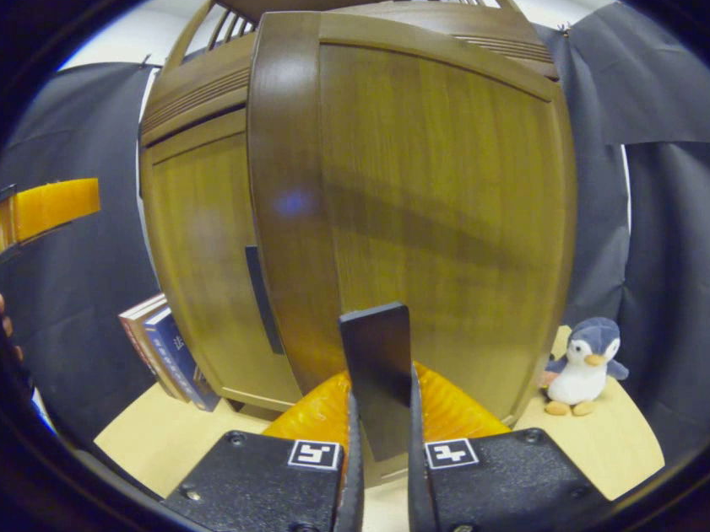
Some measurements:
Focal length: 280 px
How far is the penguin toy from me, looking through this camera? (in inches) A rough figure will do.

9 inches or so.

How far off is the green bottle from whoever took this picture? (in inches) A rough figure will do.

I can't answer that: there isn't a green bottle in the photo.

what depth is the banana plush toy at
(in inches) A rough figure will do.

I can't spot any banana plush toy.

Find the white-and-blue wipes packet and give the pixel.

I can't see the white-and-blue wipes packet here.

Can you measure the point at x=176, y=260 to the point at x=587, y=364? (in inches) A rough figure will do.

Roughly 19 inches.

